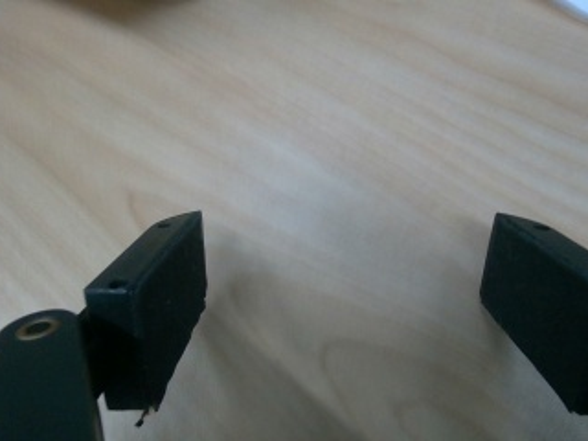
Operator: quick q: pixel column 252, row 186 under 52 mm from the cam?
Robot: nope
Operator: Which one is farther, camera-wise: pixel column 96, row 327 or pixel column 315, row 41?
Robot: pixel column 315, row 41
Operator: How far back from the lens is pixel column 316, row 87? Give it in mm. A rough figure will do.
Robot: 145 mm
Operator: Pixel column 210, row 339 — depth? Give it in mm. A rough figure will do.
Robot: 107 mm
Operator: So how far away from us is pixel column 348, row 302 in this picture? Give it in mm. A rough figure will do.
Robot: 108 mm
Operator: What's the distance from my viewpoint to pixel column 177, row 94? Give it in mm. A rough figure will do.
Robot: 149 mm
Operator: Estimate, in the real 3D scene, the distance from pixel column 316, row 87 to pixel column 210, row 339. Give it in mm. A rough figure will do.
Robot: 94 mm
